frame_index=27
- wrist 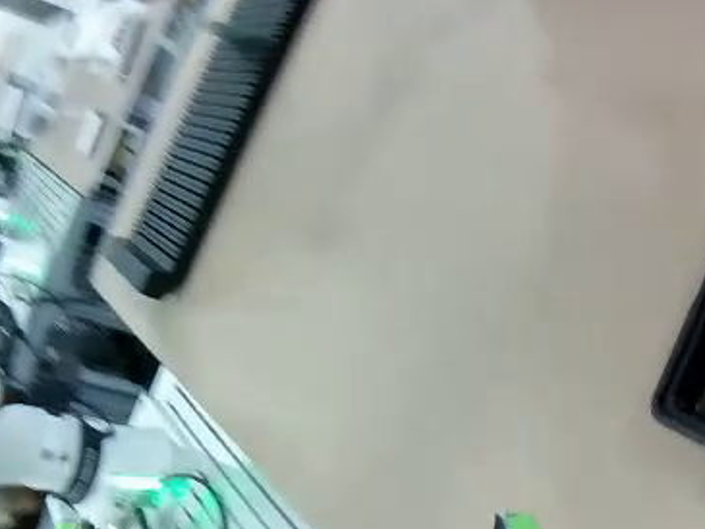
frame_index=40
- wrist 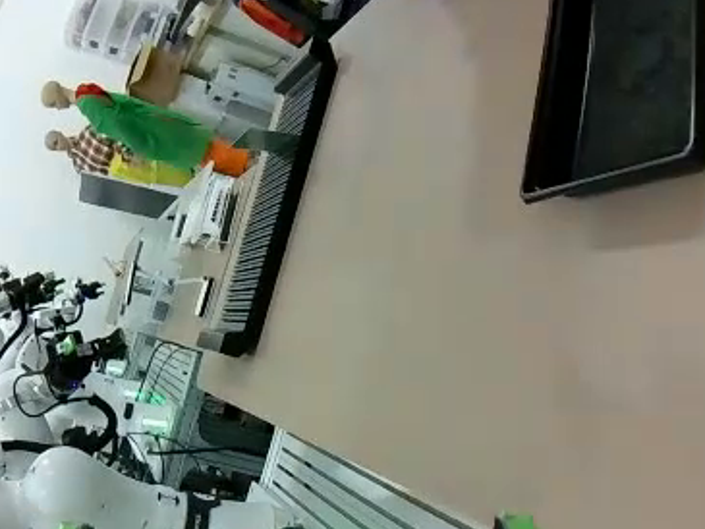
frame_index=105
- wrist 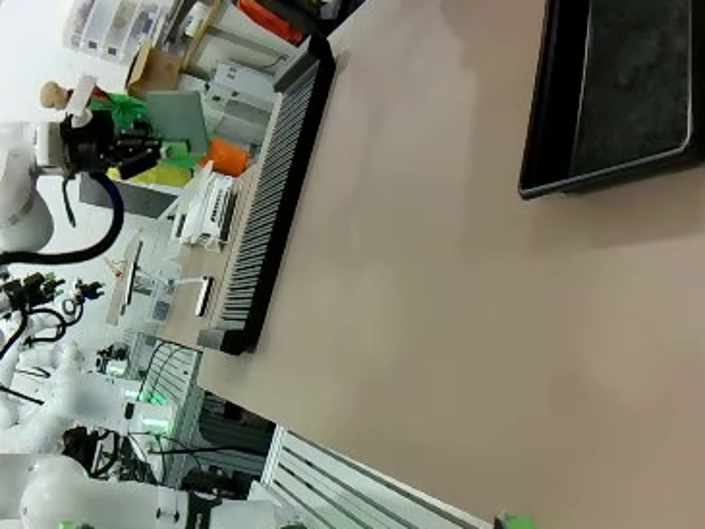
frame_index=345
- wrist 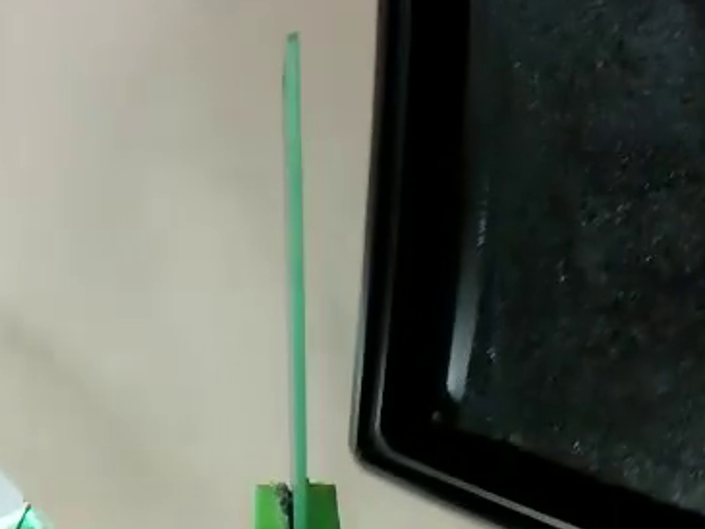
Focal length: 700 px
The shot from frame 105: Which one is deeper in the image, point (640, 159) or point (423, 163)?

point (423, 163)

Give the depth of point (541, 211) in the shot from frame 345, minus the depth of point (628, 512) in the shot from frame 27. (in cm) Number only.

-14.4

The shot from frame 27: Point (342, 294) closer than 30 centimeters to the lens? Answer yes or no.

No

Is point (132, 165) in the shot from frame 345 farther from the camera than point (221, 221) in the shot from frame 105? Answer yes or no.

No

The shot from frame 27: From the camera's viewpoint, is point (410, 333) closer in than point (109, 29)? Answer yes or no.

Yes

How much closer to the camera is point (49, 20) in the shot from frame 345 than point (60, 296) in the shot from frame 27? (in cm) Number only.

150.5

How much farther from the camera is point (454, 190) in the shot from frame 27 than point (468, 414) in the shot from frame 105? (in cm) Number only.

7.1

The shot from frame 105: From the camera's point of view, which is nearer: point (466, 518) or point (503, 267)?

point (503, 267)

